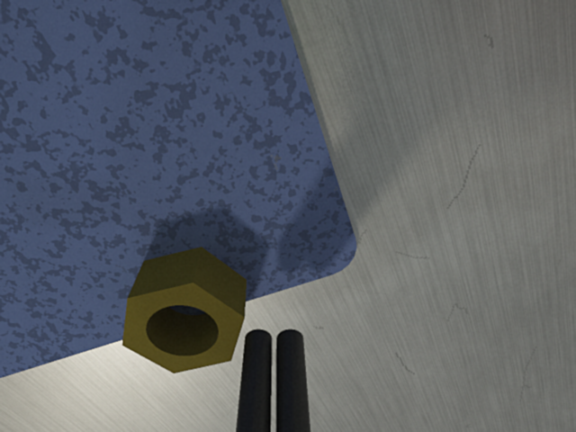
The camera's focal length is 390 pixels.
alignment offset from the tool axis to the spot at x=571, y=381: Right 12.5 centimeters, down 5.6 centimeters.
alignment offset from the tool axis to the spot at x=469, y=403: Right 8.4 centimeters, down 6.8 centimeters.
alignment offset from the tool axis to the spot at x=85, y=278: Left 5.8 centimeters, up 1.0 centimeters.
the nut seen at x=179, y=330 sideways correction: Left 3.0 centimeters.
